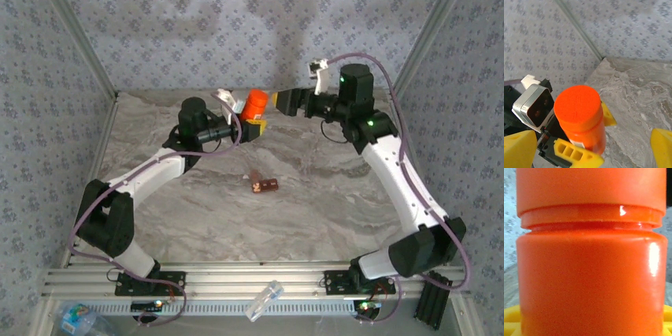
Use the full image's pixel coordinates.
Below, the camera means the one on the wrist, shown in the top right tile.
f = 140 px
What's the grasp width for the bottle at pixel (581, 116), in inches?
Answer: 1.9 in
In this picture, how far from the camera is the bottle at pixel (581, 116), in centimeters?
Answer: 13.0 cm
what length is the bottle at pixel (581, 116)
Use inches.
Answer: 3.0 in
